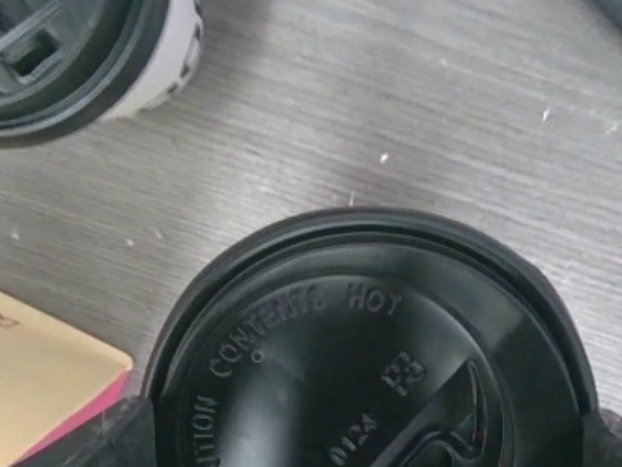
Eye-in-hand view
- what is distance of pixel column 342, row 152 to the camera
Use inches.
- about 12.3 inches
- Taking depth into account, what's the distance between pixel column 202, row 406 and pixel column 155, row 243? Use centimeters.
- about 18.4 centimeters
